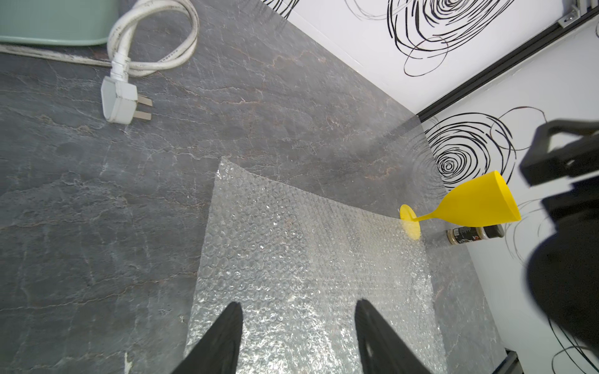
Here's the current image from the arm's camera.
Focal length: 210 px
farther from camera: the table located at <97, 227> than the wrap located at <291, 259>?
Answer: no
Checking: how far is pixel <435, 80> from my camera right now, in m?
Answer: about 0.688 metres
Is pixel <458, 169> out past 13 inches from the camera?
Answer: yes
